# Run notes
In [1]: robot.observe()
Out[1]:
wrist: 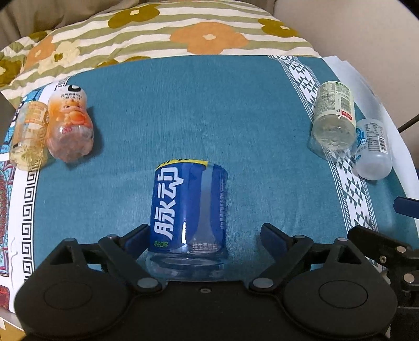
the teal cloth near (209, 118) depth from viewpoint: 9 inches
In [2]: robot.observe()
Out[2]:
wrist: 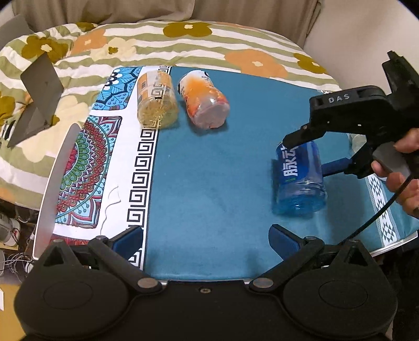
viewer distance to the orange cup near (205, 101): 10 inches
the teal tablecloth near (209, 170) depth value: 10 inches
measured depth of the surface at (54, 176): 8 inches
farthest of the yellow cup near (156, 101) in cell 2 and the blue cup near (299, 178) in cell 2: the yellow cup
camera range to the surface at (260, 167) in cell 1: 8 inches
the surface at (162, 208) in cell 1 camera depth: 5 inches
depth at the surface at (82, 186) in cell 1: 8 inches
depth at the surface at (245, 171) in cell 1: 8 inches
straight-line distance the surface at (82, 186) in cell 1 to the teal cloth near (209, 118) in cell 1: 7 inches
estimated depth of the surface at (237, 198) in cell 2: 10 inches
